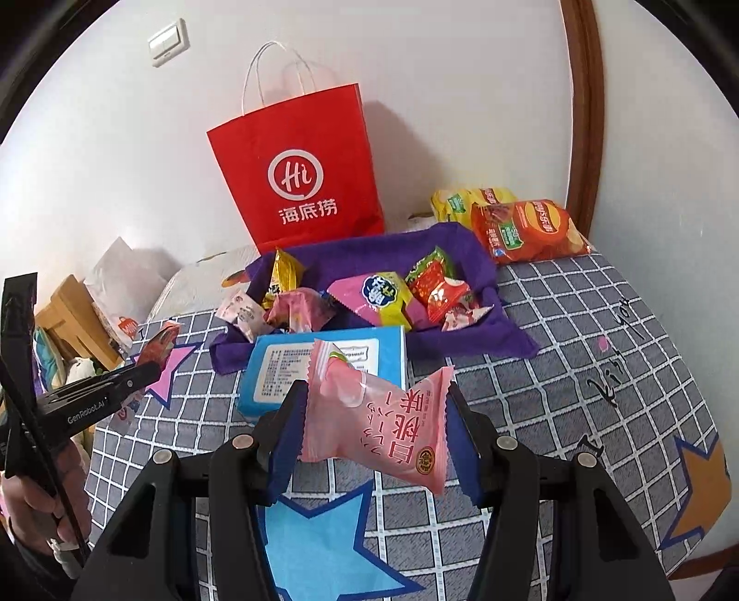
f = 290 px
> Taking depth into account, what's the distance between the tablecloth at (577, 351) and the pink pastry pack at (376, 416)? Report lengths in cm.
27.7 centimetres
> Taking depth into account, what's the distance between the spot at pixel (288, 429) and the blue tissue pack at (286, 367)? Report lengths in cm.
17.5 centimetres
> Taking depth into account, what's the distance between the spot at pixel (566, 500) and the spot at pixel (334, 380)? Report lengths in cm.
9.5 centimetres
> Taking depth into account, what's the distance between the spot at pixel (520, 400) and the spot at pixel (320, 239)? Report lengths in cm.
37.7 centimetres
> Taking depth into account, what's the distance between the spot at pixel (388, 218) and the spot at pixel (235, 89)? Report lengths in cm.
40.5 centimetres
> Need depth of the pink pastry pack at (376, 416) from the camera. Report lengths in cm.
10.7 centimetres
